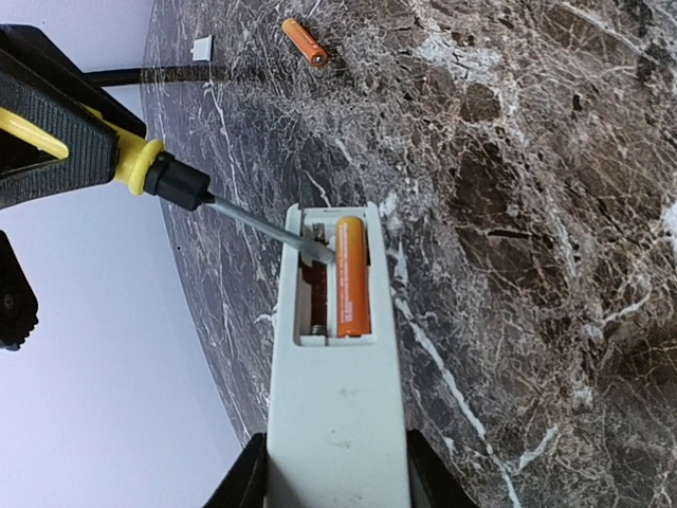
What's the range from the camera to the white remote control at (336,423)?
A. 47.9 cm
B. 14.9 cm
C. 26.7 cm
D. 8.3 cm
D
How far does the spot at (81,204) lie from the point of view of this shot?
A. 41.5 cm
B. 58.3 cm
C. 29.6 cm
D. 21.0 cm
B
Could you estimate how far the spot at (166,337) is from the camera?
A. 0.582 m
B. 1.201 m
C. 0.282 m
A
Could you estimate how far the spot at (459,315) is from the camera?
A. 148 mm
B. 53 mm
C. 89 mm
A
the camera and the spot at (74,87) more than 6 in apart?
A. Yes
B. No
B
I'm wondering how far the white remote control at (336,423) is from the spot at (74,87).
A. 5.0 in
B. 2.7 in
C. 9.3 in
A
